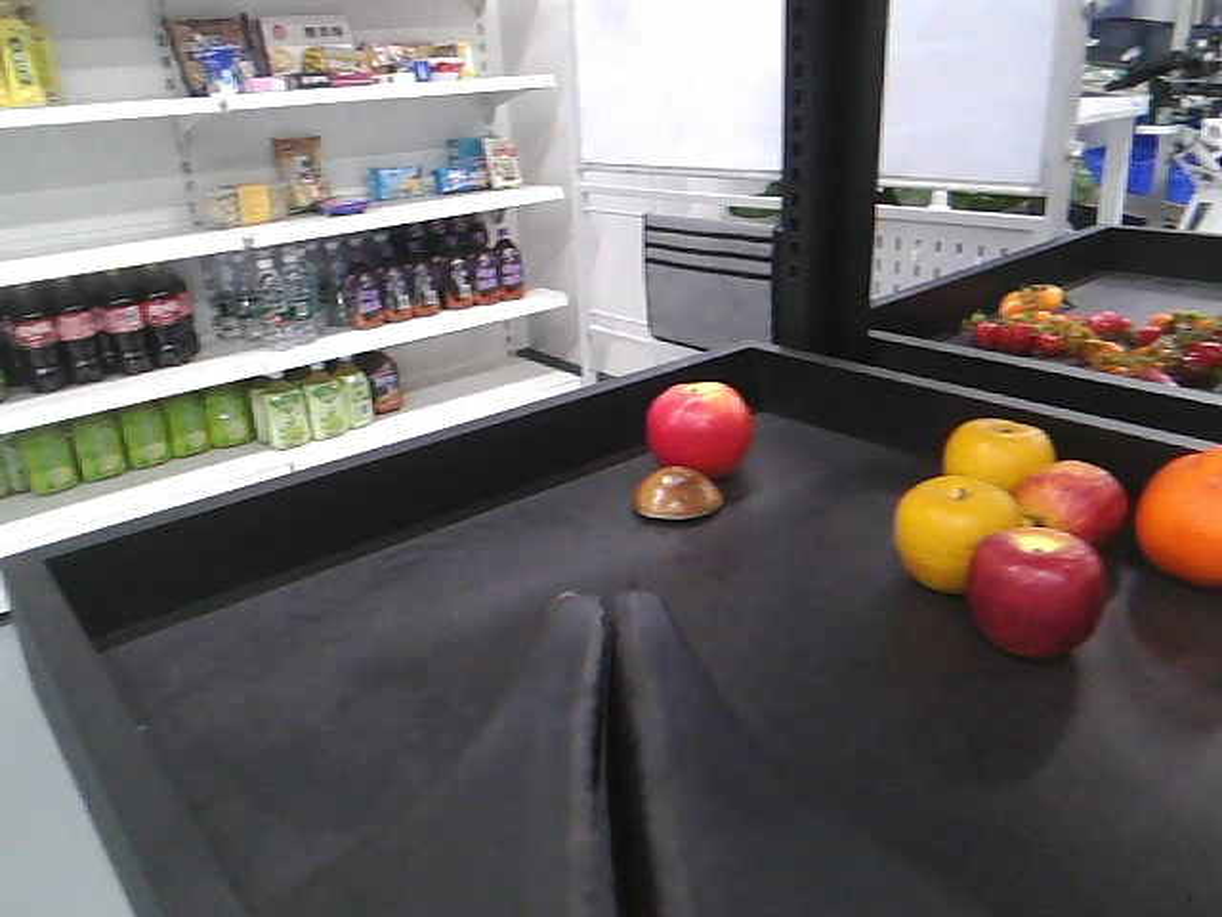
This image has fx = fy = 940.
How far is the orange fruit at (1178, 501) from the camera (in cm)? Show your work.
Actual span ≈ 8.2 cm
Edge pixels: (1178, 457), (1178, 577)
Span in the image = 577 − 457 = 120 px
Distance = focal length × actual span ÷ span in the image = 940 × 8.2 ÷ 120 = 64.2 cm
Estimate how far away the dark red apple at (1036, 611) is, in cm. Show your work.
Actual span ≈ 8.0 cm
Edge pixels: (1036, 528), (1036, 658)
Span in the image = 658 − 528 = 130 px
Distance = focal length × actual span ÷ span in the image = 940 × 8.0 ÷ 130 = 57.8 cm
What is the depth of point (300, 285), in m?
2.397
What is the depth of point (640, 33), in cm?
206.2
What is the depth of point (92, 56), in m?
2.224
